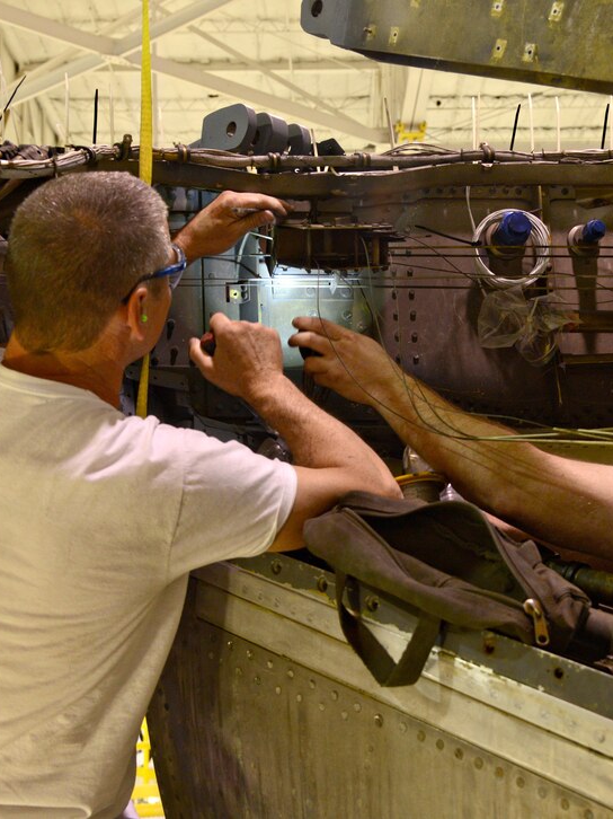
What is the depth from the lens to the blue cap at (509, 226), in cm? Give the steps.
Edge pixels: (493, 230), (532, 230)
Actual size across the line of sight ~ 13.7 cm
Size in the image = 532 - 493 = 39 px
Focal length ~ 910 px
Depth = focal length * actual size / size in the image = 910 * 13.7 / 39 = 319.7 cm
